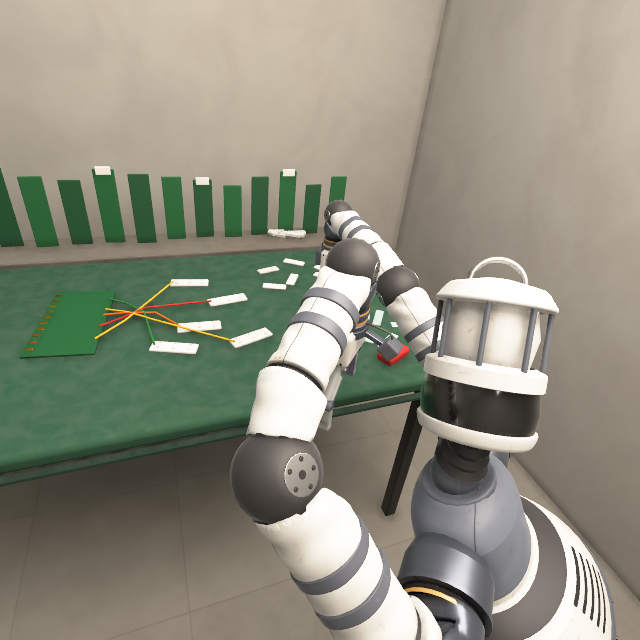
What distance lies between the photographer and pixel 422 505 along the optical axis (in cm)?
59.1

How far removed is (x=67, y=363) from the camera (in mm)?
1122

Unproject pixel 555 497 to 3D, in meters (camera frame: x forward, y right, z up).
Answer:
(1.806, 0.996, -0.751)

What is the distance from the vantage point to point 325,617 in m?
0.402

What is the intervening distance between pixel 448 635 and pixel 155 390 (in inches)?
33.14

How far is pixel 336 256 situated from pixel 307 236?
4.930ft

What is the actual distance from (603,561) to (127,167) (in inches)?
102.01

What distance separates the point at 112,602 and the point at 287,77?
2.210 metres

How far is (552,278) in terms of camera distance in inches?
66.72

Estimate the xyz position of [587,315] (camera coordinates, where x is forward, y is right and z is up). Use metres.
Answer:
(1.572, 0.985, 0.017)

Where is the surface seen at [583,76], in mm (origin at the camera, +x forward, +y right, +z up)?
(1482, 915, 846)

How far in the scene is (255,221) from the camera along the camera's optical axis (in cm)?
191.0

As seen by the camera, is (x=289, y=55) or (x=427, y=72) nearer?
(x=289, y=55)

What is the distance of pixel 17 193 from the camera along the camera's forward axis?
1903mm

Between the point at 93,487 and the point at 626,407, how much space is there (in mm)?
1994

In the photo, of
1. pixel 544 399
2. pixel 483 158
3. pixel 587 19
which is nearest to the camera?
pixel 587 19

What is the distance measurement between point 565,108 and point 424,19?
3.142 feet

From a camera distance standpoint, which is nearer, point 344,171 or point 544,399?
point 544,399

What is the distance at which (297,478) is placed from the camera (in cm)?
37.7

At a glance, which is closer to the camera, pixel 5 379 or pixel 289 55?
pixel 5 379

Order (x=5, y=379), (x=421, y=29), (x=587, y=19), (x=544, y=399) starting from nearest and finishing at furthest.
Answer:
1. (x=5, y=379)
2. (x=587, y=19)
3. (x=544, y=399)
4. (x=421, y=29)

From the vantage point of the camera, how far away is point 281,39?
6.325 ft

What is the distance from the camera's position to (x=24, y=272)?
1.485 meters
